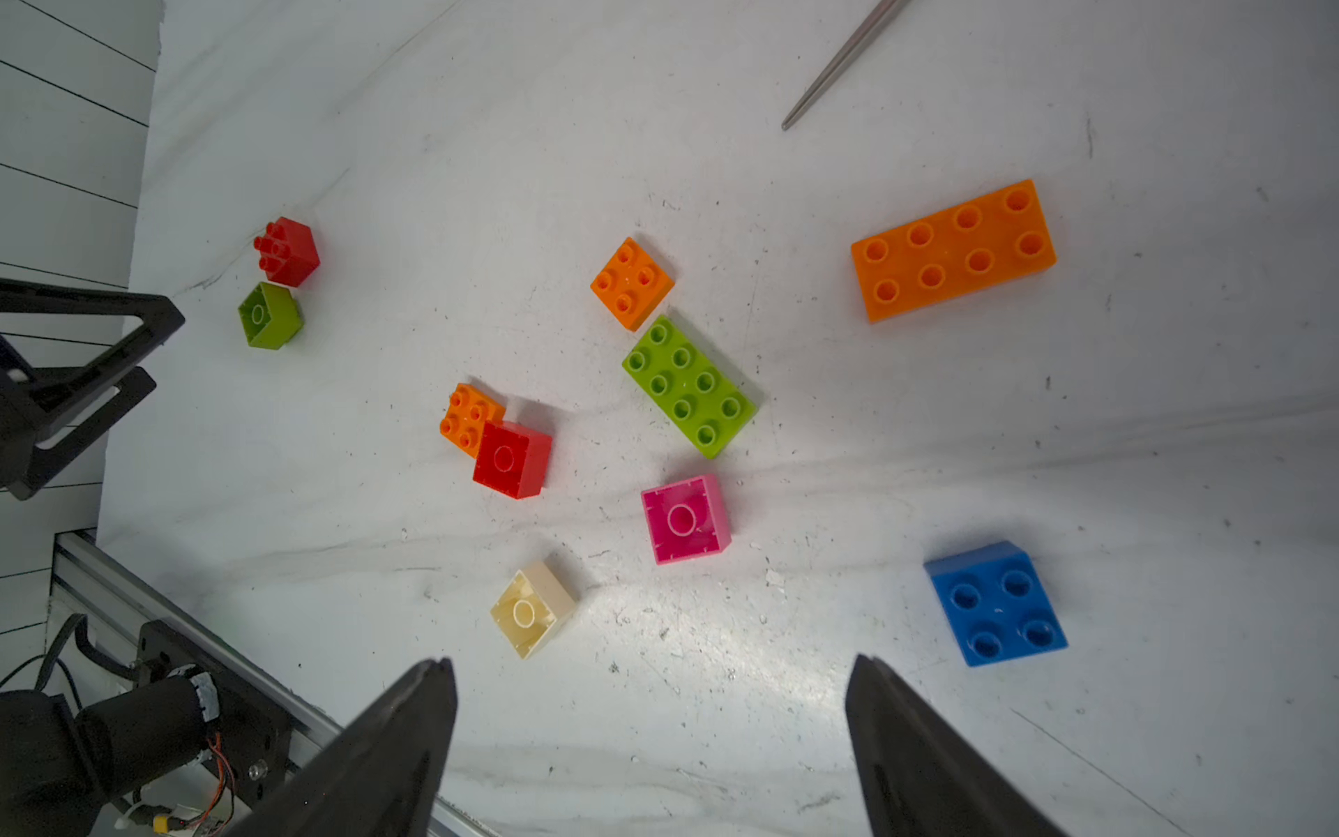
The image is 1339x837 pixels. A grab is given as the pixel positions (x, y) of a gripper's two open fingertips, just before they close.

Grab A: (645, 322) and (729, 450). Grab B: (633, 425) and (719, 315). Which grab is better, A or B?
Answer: B

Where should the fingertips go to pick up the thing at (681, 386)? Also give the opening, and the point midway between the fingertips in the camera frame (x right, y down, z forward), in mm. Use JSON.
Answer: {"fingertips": [[653, 430], [727, 342]], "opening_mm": 54, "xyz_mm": [18, -14, 228]}

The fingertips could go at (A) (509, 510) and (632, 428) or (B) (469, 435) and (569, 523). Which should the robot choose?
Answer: B

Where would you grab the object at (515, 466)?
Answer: [[468, 493], [582, 419]]

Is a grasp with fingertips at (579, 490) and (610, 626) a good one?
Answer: No

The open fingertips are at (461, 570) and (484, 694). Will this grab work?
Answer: No

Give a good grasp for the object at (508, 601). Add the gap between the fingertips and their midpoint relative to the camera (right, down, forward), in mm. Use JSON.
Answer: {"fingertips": [[513, 567], [575, 646]], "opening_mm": 53, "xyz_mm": [-58, 94, 252]}

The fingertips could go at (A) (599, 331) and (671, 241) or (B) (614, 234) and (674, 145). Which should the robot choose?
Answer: A

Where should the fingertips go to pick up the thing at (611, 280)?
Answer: [[600, 328], [669, 242]]

